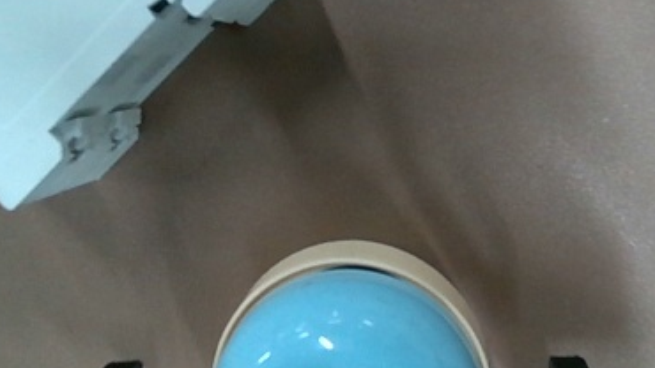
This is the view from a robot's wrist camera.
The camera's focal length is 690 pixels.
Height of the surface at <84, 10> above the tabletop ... 0.03 metres.
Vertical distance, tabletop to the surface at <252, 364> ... 0.03 metres.
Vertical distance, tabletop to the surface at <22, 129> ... 0.03 metres.
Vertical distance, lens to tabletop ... 0.16 metres.
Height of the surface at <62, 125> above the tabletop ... 0.03 metres.
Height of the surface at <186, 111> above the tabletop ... 0.00 metres.
